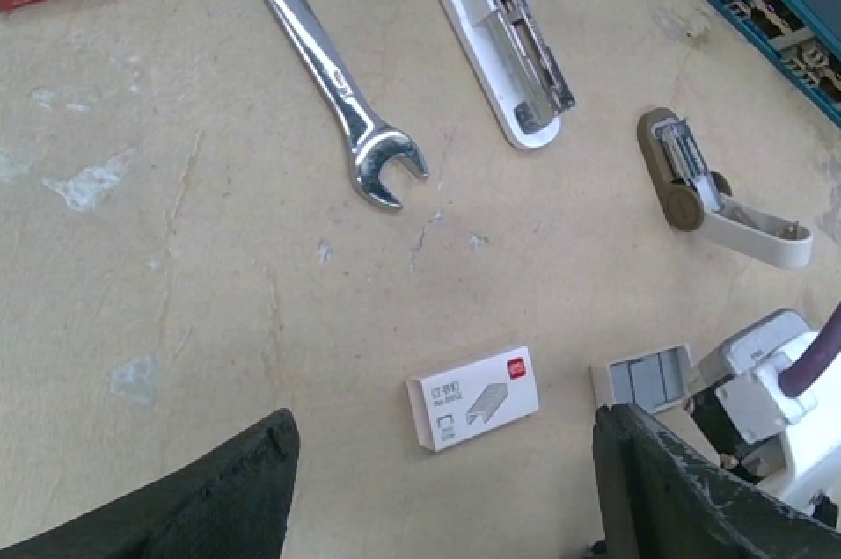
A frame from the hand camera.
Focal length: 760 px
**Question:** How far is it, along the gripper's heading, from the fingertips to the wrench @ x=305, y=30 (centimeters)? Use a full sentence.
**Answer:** The gripper's remaining advance to be level with the wrench @ x=305, y=30 is 20.1 centimeters.

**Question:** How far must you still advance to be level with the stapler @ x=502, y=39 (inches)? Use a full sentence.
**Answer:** The remaining forward travel before the fingers are even with the stapler @ x=502, y=39 is 9.0 inches.

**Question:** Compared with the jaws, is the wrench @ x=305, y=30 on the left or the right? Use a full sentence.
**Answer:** To line up with the wrench @ x=305, y=30, the gripper must shift left.

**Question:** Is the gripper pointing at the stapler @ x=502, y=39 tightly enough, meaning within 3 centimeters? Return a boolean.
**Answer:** False

